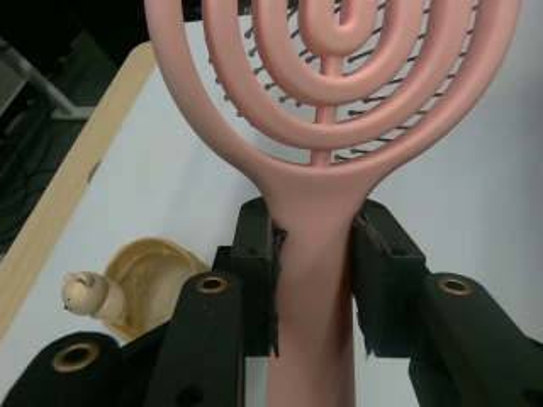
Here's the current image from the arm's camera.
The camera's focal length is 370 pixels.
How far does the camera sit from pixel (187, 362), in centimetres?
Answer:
about 5.3 cm
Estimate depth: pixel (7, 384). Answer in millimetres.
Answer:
about 327 mm
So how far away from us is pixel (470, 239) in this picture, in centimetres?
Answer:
about 26.4 cm
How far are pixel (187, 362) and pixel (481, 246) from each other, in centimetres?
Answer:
about 26.4 cm
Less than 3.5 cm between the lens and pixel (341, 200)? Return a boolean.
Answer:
false
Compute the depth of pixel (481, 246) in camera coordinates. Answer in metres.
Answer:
about 0.260 m
